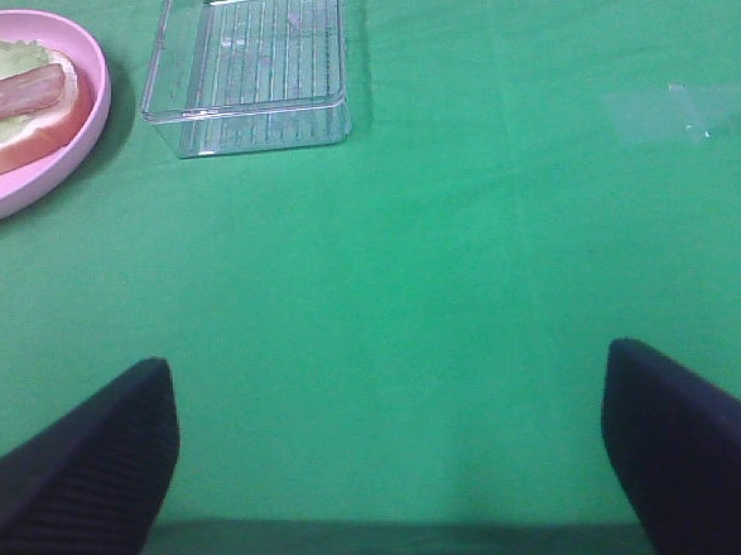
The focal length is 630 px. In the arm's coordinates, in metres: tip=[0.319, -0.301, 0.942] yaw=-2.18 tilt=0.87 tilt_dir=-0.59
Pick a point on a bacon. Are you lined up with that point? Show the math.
Bacon: pixel (32, 91)
Going straight down, the gripper lands at: (377, 505)
Error right in the picture: about -0.240 m
Error up in the picture: about 0.271 m
Picture right, in the arm's axes = (cos(yaw), sin(yaw)) = (cos(-2.18), sin(-2.18)) = (-0.572, -0.820)
Picture up, in the arm's axes = (-sin(yaw), cos(yaw)) = (0.820, -0.572)
Move = error right * picture right + error up * picture up = -0.240 * (-0.572, -0.820) + 0.271 * (0.820, -0.572) = (0.359, 0.042) m
New position = tip + move = (0.319, -0.301) + (0.359, 0.042) = (0.678, -0.259) m
Distance to move = sqrt(0.359^2 + 0.042^2) = 0.361 m
Lined up (within 0.02 m)? 0.361 >= 0.02, so no
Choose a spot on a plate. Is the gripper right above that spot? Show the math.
Plate: pixel (6, 192)
Going straight down, the gripper lands at: (377, 505)
Error right in the picture: about -0.230 m
Error up in the picture: about 0.183 m
Picture right, in the arm's axes = (cos(yaw), sin(yaw)) = (cos(-2.18), sin(-2.18)) = (-0.572, -0.820)
Picture up, in the arm's axes = (-sin(yaw), cos(yaw)) = (0.820, -0.572)
Move = error right * picture right + error up * picture up = -0.230 * (-0.572, -0.820) + 0.183 * (0.820, -0.572) = (0.282, 0.084) m
New position = tip + move = (0.319, -0.301) + (0.282, 0.084) = (0.601, -0.217) m
Distance to move = sqrt(0.282^2 + 0.084^2) = 0.294 m
Lined up (within 0.02 m)? 0.294 >= 0.02, so no
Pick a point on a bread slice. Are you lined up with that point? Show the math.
Bread slice: pixel (52, 126)
Going straight down, the gripper lands at: (377, 505)
Error right in the picture: about -0.223 m
Error up in the picture: about 0.244 m
Picture right, in the arm's axes = (cos(yaw), sin(yaw)) = (cos(-2.18), sin(-2.18)) = (-0.572, -0.820)
Picture up, in the arm's axes = (-sin(yaw), cos(yaw)) = (0.820, -0.572)
Move = error right * picture right + error up * picture up = -0.223 * (-0.572, -0.820) + 0.244 * (0.820, -0.572) = (0.328, 0.043) m
New position = tip + move = (0.319, -0.301) + (0.328, 0.043) = (0.647, -0.258) m
Distance to move = sqrt(0.328^2 + 0.043^2) = 0.331 m
Lined up (within 0.02 m)? 0.331 >= 0.02, so no
